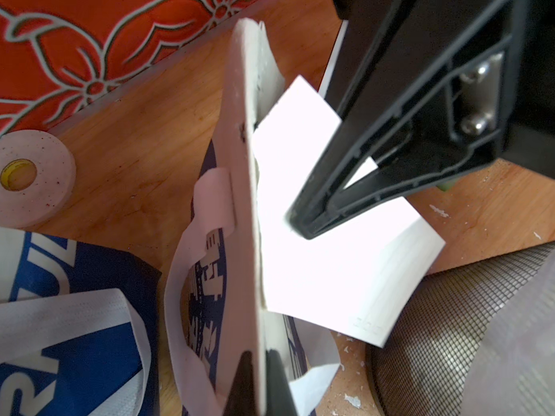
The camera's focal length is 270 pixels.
Assuming the white-and-blue bag at column 14, row 326 stays put, should the tape roll at column 11, row 197 be carried down or up in the picture to reach it?
down
compared to the tape roll at column 11, row 197, is the white-and-blue bag at column 14, row 326 farther from or closer to the camera?
closer
If the robot moves its gripper to the left, does the gripper head away from the white-and-blue bag at column 14, row 326? True or false?
false
